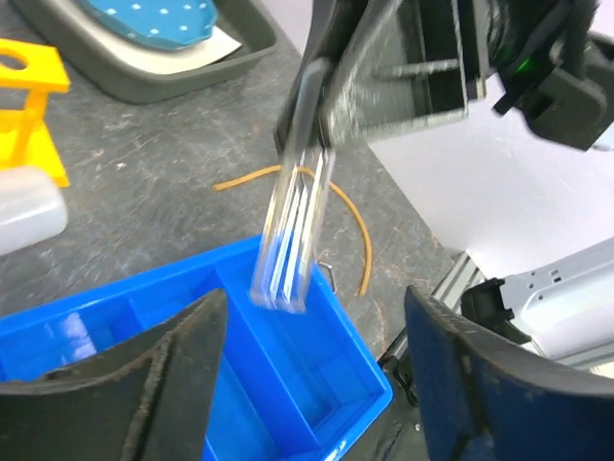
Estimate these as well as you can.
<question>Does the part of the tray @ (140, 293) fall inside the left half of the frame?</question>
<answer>Yes</answer>
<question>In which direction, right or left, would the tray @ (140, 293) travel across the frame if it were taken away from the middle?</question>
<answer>Left</answer>
